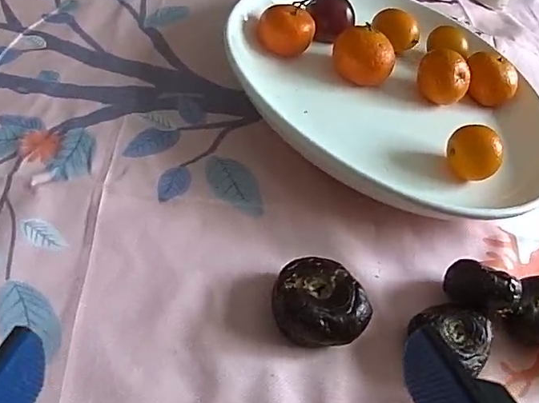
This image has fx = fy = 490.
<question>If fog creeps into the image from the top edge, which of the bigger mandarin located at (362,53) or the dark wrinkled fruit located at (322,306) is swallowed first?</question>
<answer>The bigger mandarin</answer>
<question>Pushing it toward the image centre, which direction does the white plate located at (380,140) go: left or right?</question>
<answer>Left</answer>
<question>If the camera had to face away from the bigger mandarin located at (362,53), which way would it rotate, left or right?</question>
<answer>Left</answer>
